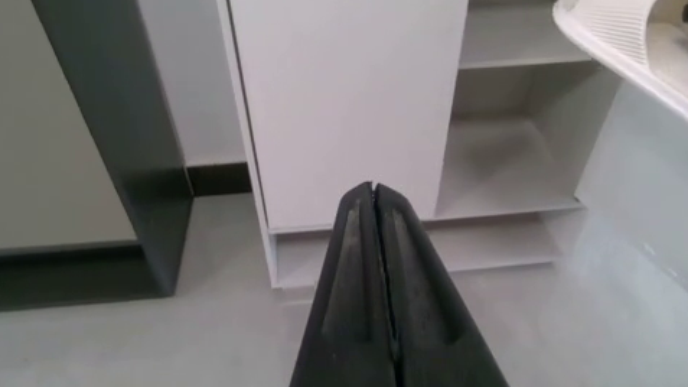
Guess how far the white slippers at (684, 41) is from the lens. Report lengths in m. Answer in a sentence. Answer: That's 0.356 meters.
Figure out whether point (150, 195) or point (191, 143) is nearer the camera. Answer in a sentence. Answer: Point (150, 195) sits closer.
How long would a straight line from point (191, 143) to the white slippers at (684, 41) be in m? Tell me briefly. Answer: Approximately 0.785 meters.
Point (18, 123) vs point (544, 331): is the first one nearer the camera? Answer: Yes.
